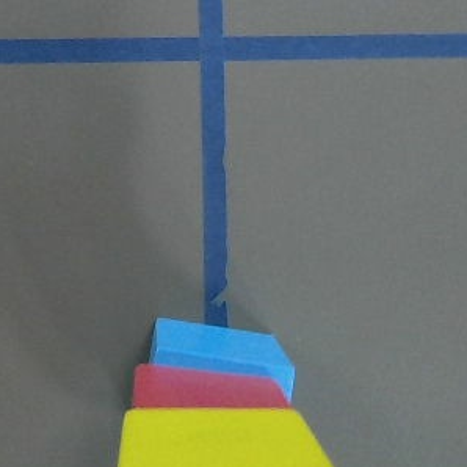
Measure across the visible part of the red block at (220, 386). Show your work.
True size ~ 5.1 cm
Edges: (135, 385), (279, 387)
Size in pixels = sqrt((279 - 135)**2 + (387 - 385)**2) = 144 px
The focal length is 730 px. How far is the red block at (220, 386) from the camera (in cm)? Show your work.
Depth = focal length * true size / size in pixels = 730 * 5.1 / 144 = 25.9 cm
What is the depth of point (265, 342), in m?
0.288
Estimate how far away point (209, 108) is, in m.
0.302
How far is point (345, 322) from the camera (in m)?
0.306
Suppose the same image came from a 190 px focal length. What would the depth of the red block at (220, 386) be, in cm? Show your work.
Depth = focal length * true size / size in pixels = 190 * 5.1 / 144 = 6.7 cm
